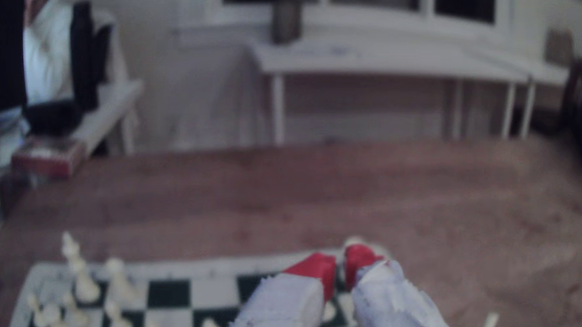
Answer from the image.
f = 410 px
What's the z-distance of the spot at 202,208 from the camera? A rough figure will do. Write numbers in words.
Forty centimetres.
Which one is more in the foreground, the spot at 552,40 or the spot at 468,204?
The spot at 468,204.
Along the viewing direction, how far away is the spot at 346,107? A rough figure will do. Write numbers in words.
One hundred eighty-one centimetres.
